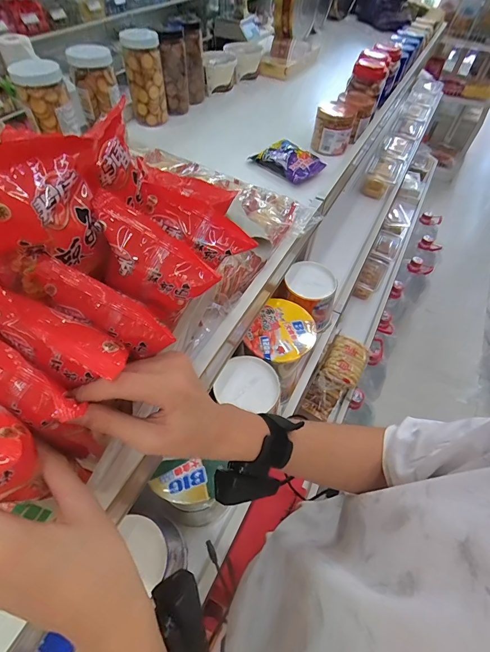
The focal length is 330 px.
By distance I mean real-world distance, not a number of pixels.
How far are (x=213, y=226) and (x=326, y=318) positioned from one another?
519mm

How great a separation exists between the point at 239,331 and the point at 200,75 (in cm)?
94.8

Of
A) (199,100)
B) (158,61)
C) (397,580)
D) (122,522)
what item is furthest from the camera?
(199,100)

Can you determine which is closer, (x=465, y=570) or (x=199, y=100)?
(x=465, y=570)

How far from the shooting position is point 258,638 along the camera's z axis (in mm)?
365

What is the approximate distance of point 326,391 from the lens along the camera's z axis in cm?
105.7

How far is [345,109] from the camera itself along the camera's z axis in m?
0.830

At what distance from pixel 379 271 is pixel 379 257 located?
0.085 meters

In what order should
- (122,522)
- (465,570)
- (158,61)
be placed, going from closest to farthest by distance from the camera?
(465,570)
(122,522)
(158,61)

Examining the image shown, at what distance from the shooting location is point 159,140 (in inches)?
39.59

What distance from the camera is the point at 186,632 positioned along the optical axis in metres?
0.256

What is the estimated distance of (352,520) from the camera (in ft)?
1.220

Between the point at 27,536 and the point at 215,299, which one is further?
the point at 215,299

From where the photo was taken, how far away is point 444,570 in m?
0.207

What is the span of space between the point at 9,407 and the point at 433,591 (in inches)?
11.67

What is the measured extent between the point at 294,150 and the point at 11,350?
2.607 ft

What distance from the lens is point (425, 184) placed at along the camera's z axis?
1.938 meters

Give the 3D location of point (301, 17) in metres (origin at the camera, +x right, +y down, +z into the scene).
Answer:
(0.294, -1.610, 1.725)

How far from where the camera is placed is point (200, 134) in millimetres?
1163

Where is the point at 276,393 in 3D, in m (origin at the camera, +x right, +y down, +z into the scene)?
(0.055, 0.118, 0.575)

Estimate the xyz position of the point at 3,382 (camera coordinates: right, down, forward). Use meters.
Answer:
(-0.168, 0.039, 0.230)

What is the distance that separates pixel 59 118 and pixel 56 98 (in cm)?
3.5

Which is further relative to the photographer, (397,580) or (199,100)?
(199,100)
